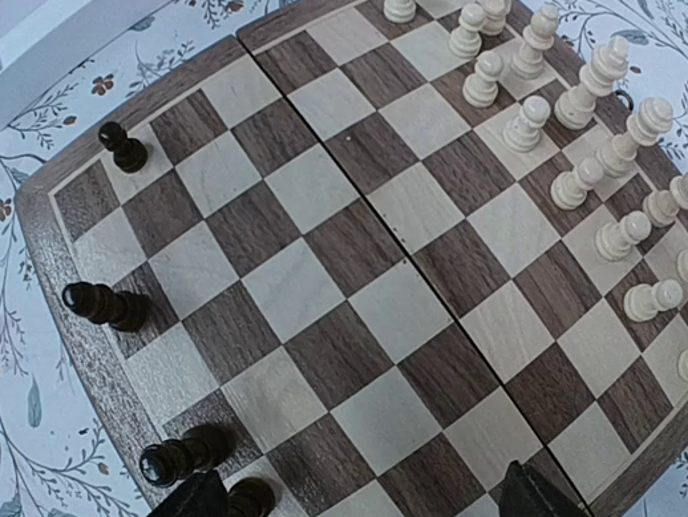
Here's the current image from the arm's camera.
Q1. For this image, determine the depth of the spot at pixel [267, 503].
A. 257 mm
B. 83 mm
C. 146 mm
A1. C

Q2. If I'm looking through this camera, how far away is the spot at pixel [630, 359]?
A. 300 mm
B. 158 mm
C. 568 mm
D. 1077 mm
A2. B

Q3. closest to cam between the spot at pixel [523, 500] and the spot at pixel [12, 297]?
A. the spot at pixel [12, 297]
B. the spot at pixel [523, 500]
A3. B

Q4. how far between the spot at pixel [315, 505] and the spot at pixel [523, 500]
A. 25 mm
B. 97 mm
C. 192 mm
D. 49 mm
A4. B

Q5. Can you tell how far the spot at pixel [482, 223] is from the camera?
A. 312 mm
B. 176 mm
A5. B

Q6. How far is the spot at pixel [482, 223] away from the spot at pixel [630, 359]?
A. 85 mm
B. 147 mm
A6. A

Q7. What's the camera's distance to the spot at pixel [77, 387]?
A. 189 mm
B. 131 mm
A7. A

